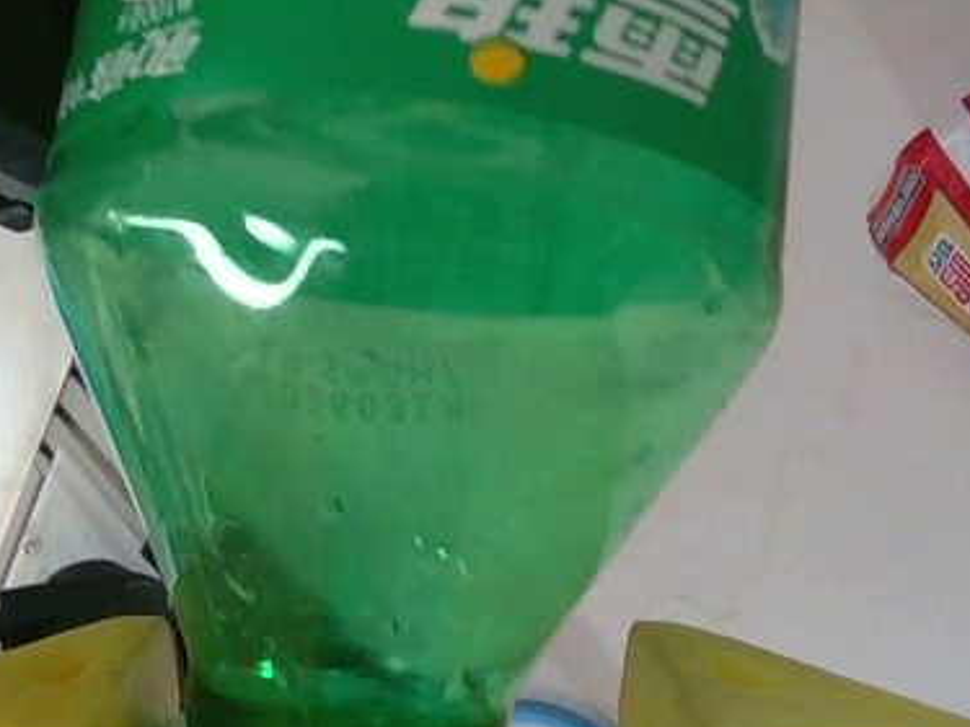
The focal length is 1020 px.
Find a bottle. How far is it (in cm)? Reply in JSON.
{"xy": [409, 203], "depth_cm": 6.4}
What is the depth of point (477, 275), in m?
0.07
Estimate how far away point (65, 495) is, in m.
0.67
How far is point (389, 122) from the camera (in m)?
0.06
